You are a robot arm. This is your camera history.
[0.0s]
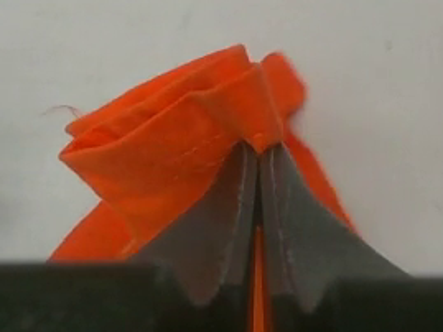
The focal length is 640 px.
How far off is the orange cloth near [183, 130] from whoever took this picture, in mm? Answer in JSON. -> {"estimate_mm": 149}
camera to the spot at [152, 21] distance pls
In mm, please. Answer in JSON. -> {"estimate_mm": 692}
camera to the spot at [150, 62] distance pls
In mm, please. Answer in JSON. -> {"estimate_mm": 668}
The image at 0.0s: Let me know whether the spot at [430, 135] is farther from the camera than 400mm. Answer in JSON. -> {"estimate": true}
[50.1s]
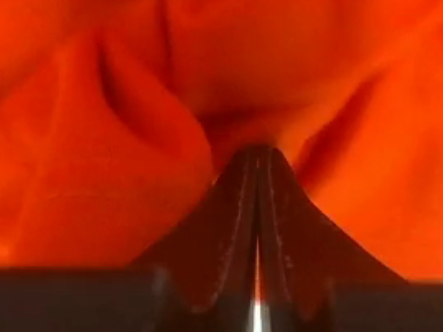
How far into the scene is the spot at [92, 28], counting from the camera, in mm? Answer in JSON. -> {"estimate_mm": 155}
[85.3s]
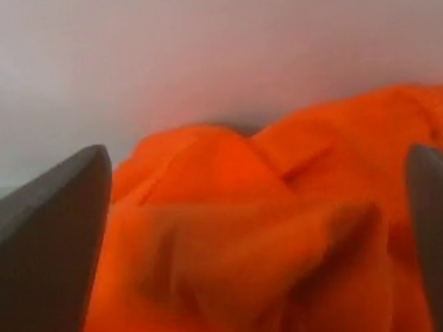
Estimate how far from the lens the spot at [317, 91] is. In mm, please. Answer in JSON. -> {"estimate_mm": 225}
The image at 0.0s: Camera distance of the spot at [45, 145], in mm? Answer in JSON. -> {"estimate_mm": 659}
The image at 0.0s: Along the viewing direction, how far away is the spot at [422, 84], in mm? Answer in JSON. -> {"estimate_mm": 574}
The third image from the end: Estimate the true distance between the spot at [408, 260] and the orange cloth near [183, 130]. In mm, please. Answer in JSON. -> {"estimate_mm": 407}
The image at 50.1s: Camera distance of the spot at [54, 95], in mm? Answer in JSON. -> {"estimate_mm": 156}
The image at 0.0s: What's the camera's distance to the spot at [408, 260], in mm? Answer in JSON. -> {"estimate_mm": 514}
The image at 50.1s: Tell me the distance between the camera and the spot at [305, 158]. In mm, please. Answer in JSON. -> {"estimate_mm": 169}
